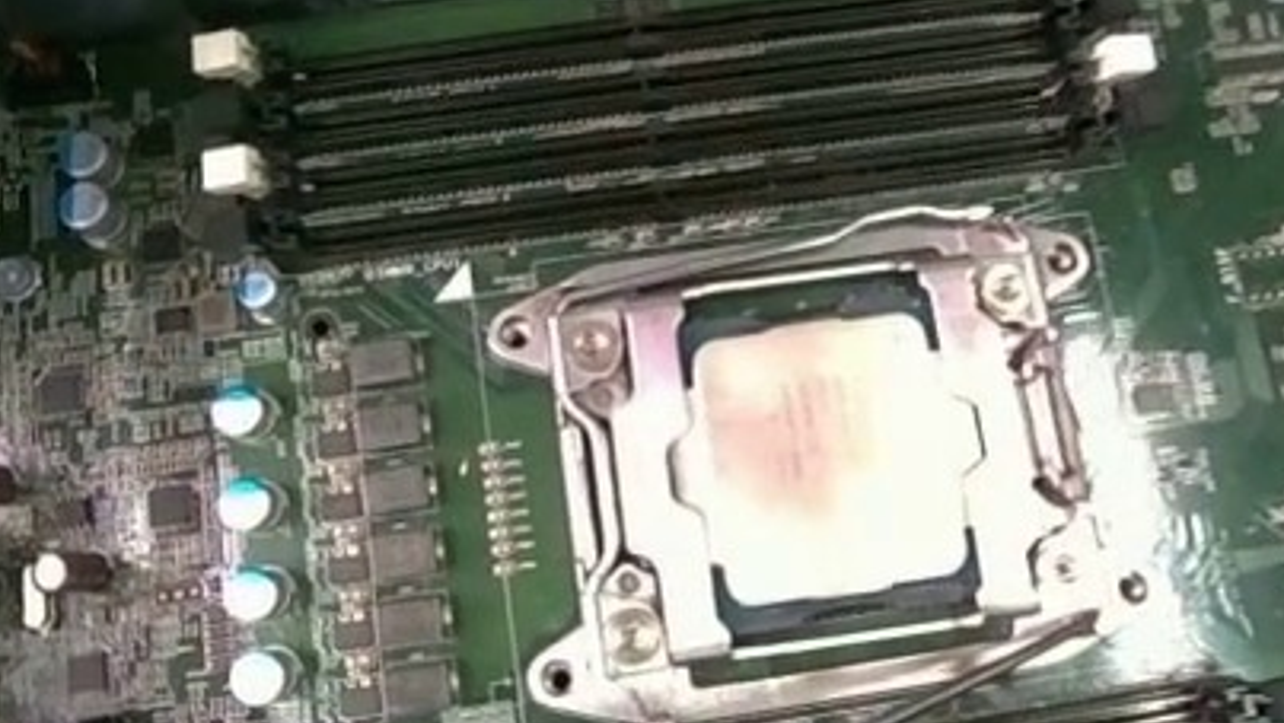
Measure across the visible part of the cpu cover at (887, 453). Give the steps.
Actual size ≈ 8.5 cm
Opposite edges: (565, 512), (1079, 419)
Size in pixels = √((1079 - 565)² + (512 - 419)²) = 522 px
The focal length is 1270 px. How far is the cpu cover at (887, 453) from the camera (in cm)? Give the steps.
Depth = focal length · actual size / size in pixels = 1270 · 8.5 / 522 = 20.7 cm
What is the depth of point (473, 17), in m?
0.224
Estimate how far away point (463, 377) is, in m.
0.210
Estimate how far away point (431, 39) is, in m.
0.223
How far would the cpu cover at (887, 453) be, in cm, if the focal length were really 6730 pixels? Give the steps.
Depth = focal length · actual size / size in pixels = 6730 · 8.5 / 522 = 109.6 cm
